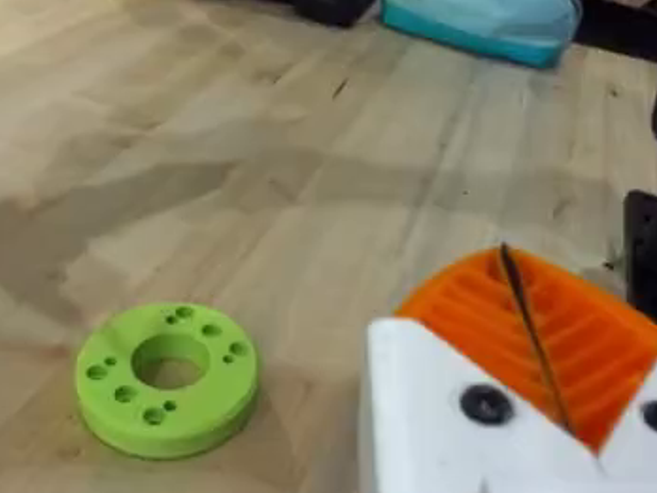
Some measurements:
closer one (the surface at column 474, row 8, the surface at column 153, row 61) - The surface at column 153, row 61.
the surface at column 153, row 210 depth value - 47 cm.
distance the surface at column 474, row 8 to the surface at column 153, row 61 - 38 cm.
